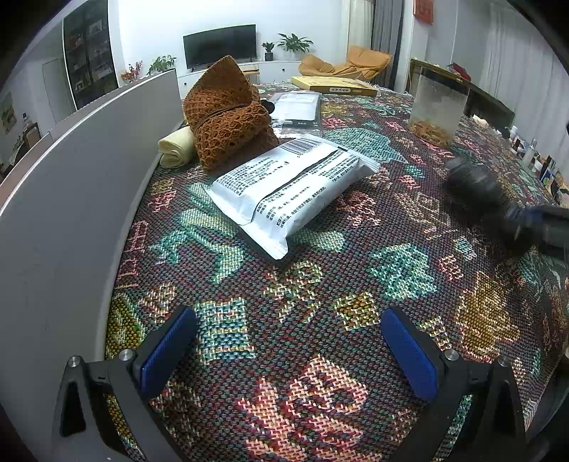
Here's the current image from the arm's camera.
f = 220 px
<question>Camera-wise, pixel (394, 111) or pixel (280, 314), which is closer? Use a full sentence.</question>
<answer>Out of pixel (394, 111) and pixel (280, 314), closest to the camera is pixel (280, 314).</answer>
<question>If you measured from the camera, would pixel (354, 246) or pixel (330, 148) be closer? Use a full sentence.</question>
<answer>Comparing pixel (354, 246) with pixel (330, 148), the nearer to the camera is pixel (354, 246).</answer>
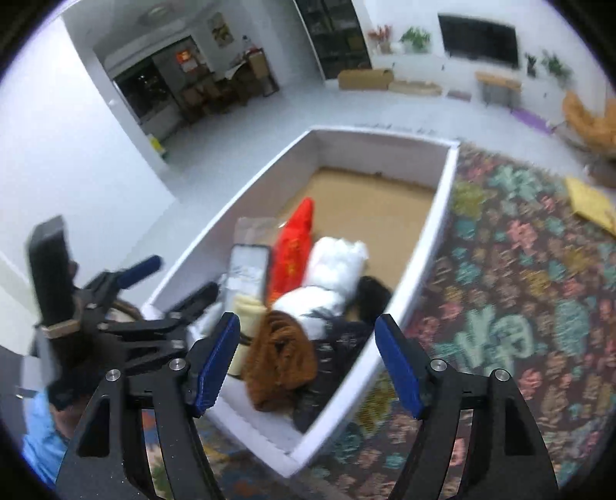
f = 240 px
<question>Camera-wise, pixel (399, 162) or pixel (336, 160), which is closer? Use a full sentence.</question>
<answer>Out of pixel (399, 162) and pixel (336, 160), closest to the camera is pixel (399, 162).</answer>
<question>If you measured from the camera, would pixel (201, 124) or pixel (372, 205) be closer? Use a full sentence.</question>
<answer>Comparing pixel (201, 124) with pixel (372, 205), the nearer to the camera is pixel (372, 205).</answer>
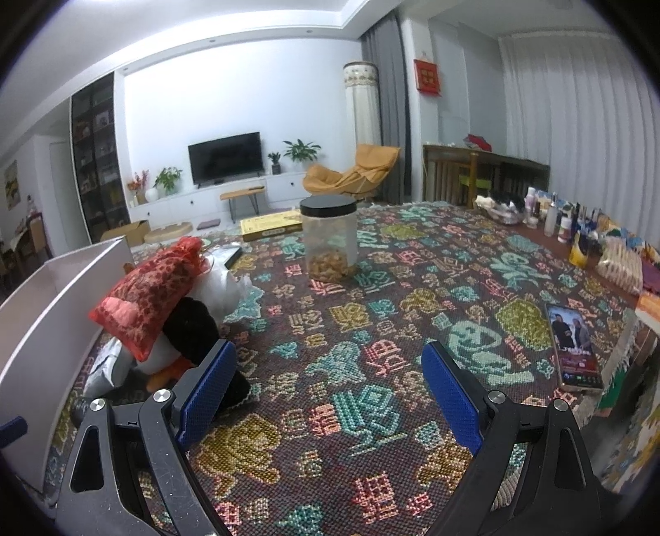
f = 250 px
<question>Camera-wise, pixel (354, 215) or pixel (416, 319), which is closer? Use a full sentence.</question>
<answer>Out of pixel (354, 215) and pixel (416, 319), closest to the camera is pixel (416, 319).</answer>
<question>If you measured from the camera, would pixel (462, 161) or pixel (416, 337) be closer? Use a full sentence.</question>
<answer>Comparing pixel (462, 161) with pixel (416, 337), the nearer to the camera is pixel (416, 337).</answer>
